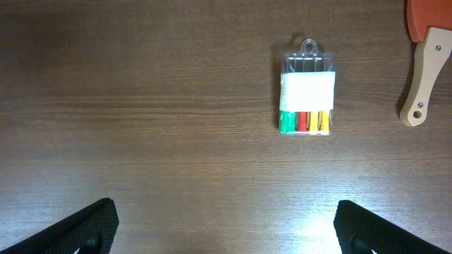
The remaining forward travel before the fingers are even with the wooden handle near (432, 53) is 24.2 centimeters.
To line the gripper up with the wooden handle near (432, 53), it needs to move 27.3 centimeters right.
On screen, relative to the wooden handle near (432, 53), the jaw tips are lower.
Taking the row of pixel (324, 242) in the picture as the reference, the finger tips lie above it.
